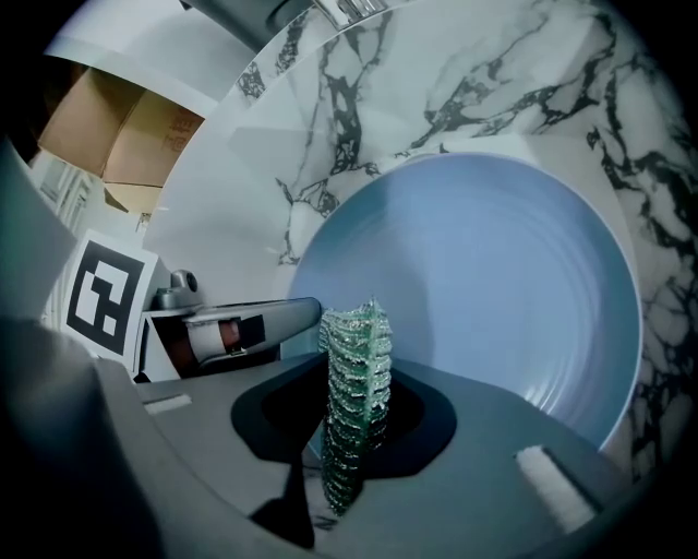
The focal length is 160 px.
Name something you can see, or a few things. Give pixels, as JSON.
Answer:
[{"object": "cardboard box", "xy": [120, 132]}, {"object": "green scrubber", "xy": [354, 382]}]

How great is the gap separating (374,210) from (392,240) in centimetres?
3.1

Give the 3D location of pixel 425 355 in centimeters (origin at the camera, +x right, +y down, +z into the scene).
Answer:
(5.3, 5.7, 10.2)

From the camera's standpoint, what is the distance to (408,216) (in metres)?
0.127

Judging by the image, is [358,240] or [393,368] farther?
[358,240]

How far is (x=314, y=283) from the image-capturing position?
0.498 feet

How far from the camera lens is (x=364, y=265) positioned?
14.0cm

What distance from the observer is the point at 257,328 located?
95mm

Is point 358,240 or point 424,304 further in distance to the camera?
point 358,240

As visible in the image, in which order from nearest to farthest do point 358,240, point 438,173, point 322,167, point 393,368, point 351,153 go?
point 393,368 < point 438,173 < point 358,240 < point 351,153 < point 322,167

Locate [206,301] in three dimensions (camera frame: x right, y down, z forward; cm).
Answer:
(-16.0, 3.2, 14.9)

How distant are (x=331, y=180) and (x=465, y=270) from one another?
0.197 m

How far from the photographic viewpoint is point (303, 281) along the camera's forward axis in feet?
0.491

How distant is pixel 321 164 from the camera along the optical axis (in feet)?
0.622

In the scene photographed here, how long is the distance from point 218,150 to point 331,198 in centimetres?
16.0

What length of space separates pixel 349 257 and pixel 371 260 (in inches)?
0.81

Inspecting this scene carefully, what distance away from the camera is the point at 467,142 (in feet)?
0.382

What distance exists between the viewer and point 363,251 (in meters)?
0.142
